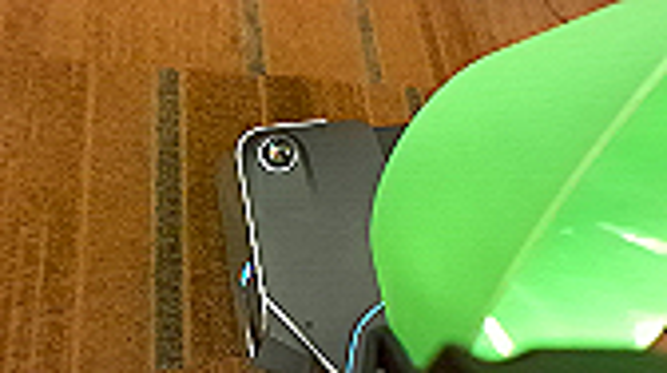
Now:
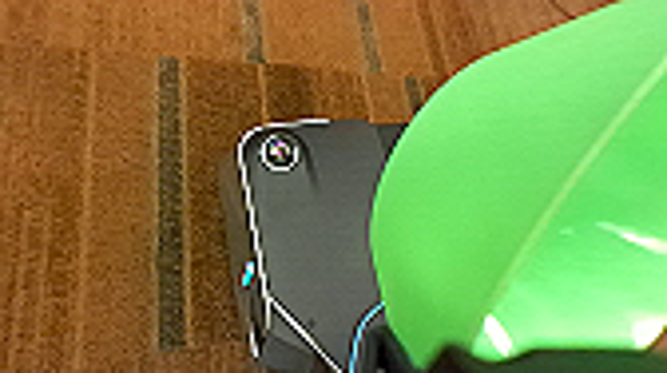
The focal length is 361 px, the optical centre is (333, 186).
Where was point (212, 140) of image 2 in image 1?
[212, 153]
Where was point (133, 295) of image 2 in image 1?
[129, 312]
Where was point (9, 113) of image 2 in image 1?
[5, 125]
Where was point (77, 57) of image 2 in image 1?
[76, 69]
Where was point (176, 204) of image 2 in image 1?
[175, 220]
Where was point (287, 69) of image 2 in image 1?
[288, 81]
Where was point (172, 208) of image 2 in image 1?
[171, 224]
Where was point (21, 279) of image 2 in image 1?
[17, 295]
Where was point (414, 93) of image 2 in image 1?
[415, 104]
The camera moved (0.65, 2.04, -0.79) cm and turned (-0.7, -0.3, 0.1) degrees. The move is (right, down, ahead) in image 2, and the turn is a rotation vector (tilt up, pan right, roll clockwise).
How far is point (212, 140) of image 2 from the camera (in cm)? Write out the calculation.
In image 1: (212, 153)
Lens distortion: small
Without the rotation = (212, 153) rotated by (0.7, 0.3, -0.1) degrees = (214, 149)
Disparity in y = 149 − 140 = 9 px, too small to triangulate
Depth ≈ 80.9 cm
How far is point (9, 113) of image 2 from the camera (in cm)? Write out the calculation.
In image 1: (5, 125)
Lens distortion: small
Without the rotation = (5, 125) rotated by (0.7, 0.3, -0.1) degrees = (8, 121)
Disparity in y = 121 − 113 = 8 px, too small to triangulate
Depth ≈ 70.0 cm
